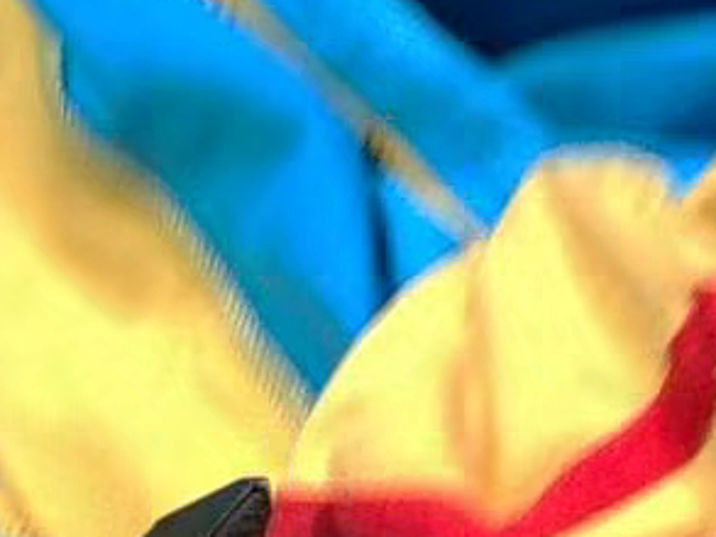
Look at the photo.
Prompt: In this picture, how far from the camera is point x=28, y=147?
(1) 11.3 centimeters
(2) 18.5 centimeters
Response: (2)

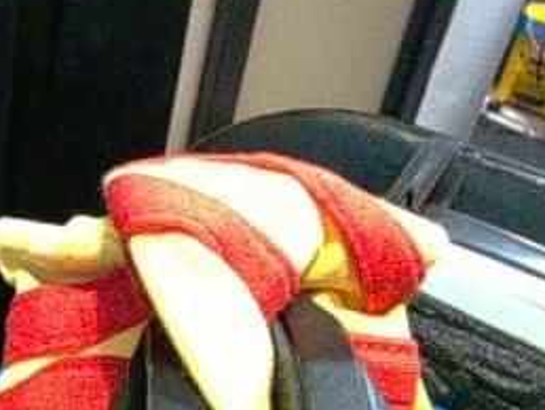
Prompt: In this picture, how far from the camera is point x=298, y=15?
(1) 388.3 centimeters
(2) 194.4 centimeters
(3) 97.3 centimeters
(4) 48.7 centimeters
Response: (3)

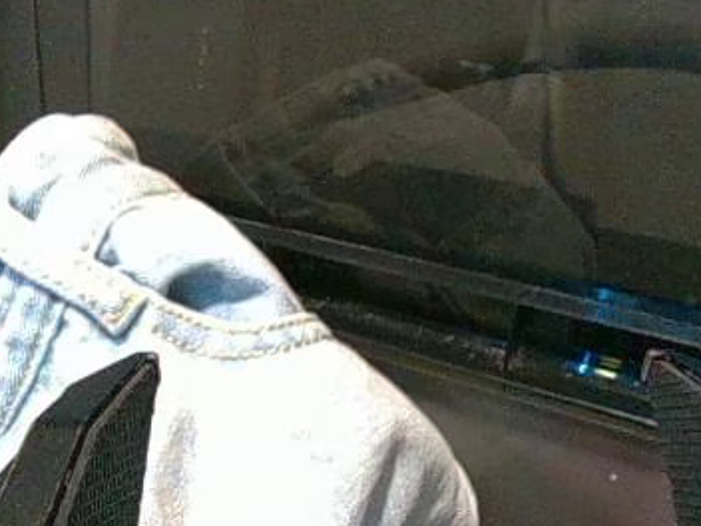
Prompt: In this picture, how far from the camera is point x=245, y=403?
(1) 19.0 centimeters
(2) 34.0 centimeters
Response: (1)

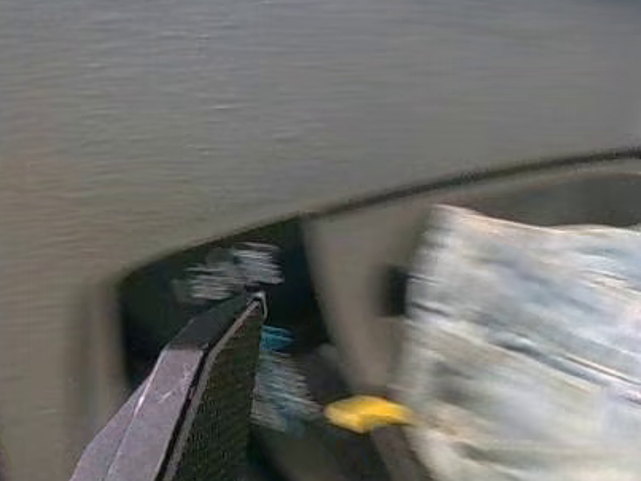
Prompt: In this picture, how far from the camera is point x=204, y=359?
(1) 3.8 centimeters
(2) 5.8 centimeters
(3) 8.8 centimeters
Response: (3)

